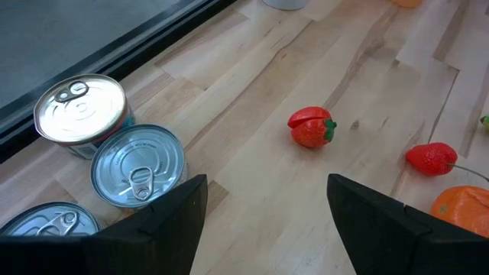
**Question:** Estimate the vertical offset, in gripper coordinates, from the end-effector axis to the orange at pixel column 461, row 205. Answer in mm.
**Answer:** 73 down

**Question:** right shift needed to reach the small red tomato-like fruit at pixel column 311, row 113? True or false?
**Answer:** true

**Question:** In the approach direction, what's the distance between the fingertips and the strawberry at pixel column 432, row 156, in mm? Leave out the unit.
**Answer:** 141

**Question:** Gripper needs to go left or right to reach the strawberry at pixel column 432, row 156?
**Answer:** right

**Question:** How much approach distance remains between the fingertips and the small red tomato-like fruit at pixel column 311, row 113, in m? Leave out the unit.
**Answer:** 0.163

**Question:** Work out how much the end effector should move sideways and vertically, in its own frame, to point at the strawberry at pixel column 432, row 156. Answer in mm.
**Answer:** 185 right and 50 down

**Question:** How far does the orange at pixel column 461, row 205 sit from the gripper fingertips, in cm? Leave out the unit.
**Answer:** 21.1

